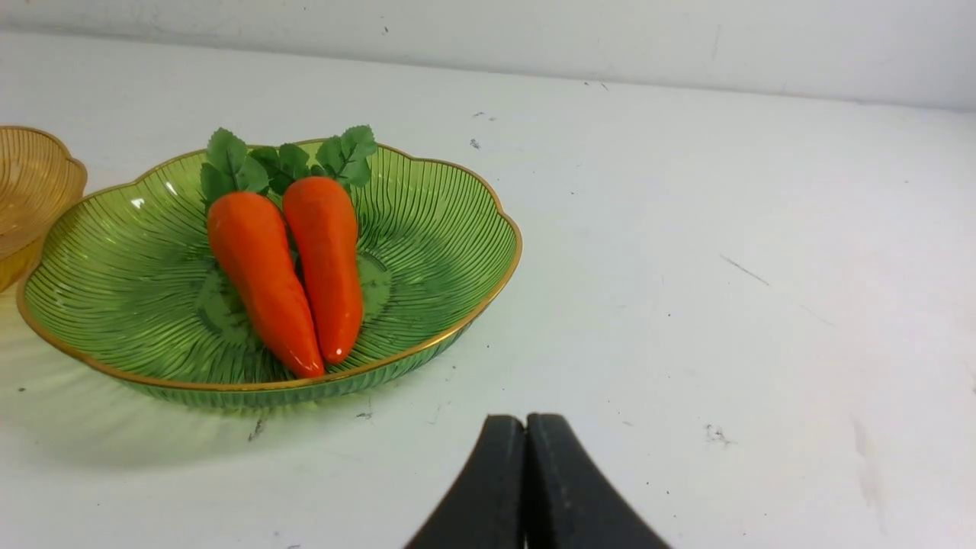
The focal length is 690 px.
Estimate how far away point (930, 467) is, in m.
0.316
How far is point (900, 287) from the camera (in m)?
0.438
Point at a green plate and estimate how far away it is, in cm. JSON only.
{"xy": [442, 222], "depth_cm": 44.0}
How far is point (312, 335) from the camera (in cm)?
33.4
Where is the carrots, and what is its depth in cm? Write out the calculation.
Pixel: (263, 268)
Endpoints: (238, 295), (298, 277)
Apparent size = √((298 − 238)² + (295 − 277)²) = 63 px
Real size ≈ 3.2 cm
Distance from the camera = focal length × real size ÷ apparent size = 690 × 3.2 ÷ 63 = 35.0 cm
